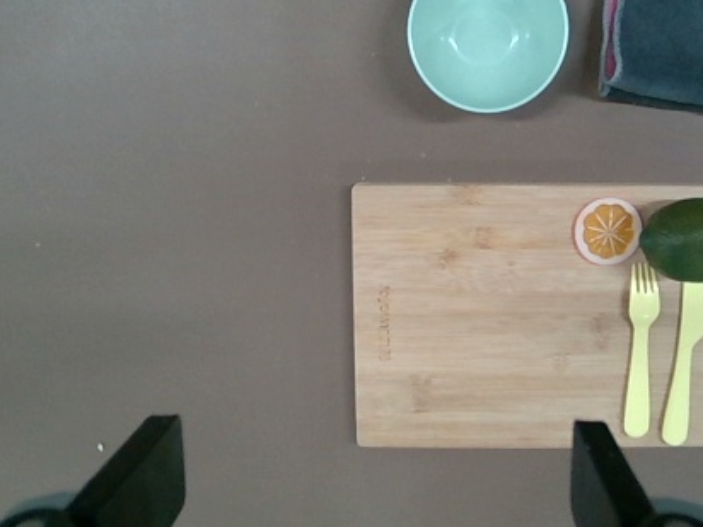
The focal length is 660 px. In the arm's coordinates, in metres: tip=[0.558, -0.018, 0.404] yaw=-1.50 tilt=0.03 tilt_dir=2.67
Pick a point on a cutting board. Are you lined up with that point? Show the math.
Cutting board: at (493, 336)
Going straight down, the gripper lands at: (417, 199)
Gap right in the image ~ 0.065 m
Gap up in the image ~ -0.123 m
Image right, in the arm's axes = (cos(yaw), sin(yaw)) = (cos(-1.50), sin(-1.50)) = (0.071, -0.997)
Image up, in the arm's axes = (-sin(yaw), cos(yaw)) = (0.997, 0.071)
Move = gap right * image right + gap up * image up = 0.065 * (0.071, -0.997) + (-0.123) * (0.997, 0.071) = (-0.118, -0.074) m
Goal = tip + move = (0.558, -0.018) + (-0.118, -0.074) = (0.440, -0.092) m
Length of the move = sqrt((-0.118)**2 + (-0.074)**2) = 0.139 m
Lined up (within 0.02 m)? 0.139 >= 0.02, so no
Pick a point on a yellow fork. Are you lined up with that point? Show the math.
Yellow fork: at (645, 307)
Going straight down, the gripper lands at: (417, 199)
Gap right in the image ~ 0.194 m
Gap up in the image ~ -0.095 m
Image right, in the arm's axes = (cos(yaw), sin(yaw)) = (cos(-1.50), sin(-1.50)) = (0.071, -0.997)
Image up, in the arm's axes = (-sin(yaw), cos(yaw)) = (0.997, 0.071)
Move = gap right * image right + gap up * image up = 0.194 * (0.071, -0.997) + (-0.095) * (0.997, 0.071) = (-0.081, -0.200) m
Goal = tip + move = (0.558, -0.018) + (-0.081, -0.200) = (0.477, -0.218) m
Length of the move = sqrt((-0.081)**2 + (-0.200)**2) = 0.216 m
Lined up (within 0.02 m)? 0.216 >= 0.02, so no
